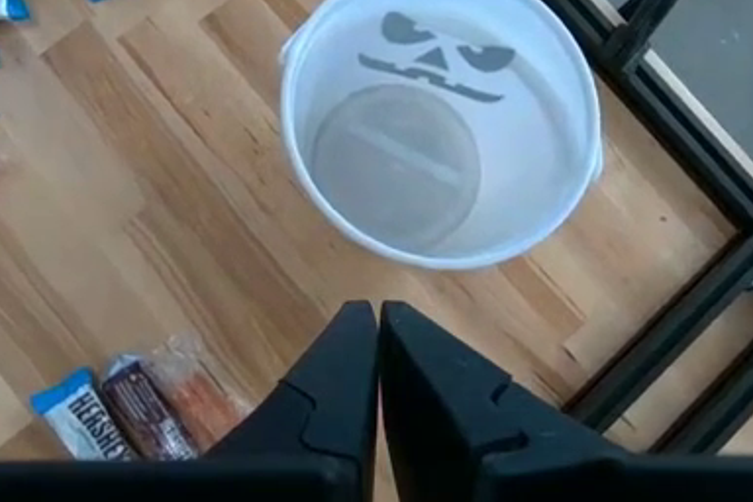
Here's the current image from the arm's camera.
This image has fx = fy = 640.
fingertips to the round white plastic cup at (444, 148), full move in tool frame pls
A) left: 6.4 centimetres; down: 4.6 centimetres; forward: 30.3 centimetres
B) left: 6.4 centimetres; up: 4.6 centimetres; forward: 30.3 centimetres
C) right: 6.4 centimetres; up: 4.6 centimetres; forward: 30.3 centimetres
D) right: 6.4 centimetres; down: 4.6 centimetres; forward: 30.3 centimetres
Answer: D
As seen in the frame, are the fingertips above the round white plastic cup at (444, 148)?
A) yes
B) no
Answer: B
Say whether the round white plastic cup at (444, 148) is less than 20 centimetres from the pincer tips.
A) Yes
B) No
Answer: B
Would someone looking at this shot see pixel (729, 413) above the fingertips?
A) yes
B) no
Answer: B
